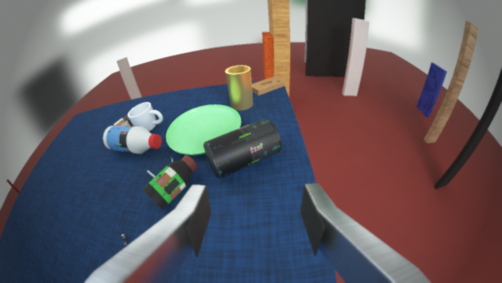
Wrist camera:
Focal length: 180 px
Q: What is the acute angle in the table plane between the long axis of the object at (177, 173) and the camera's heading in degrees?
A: 37
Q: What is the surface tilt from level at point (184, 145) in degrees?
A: 2
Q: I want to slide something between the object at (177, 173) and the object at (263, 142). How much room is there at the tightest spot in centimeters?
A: 2.2
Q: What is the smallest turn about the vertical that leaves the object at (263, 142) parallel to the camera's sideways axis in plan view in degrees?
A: 28
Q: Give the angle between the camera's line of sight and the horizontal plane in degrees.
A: 42
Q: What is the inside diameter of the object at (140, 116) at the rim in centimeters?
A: 6.0
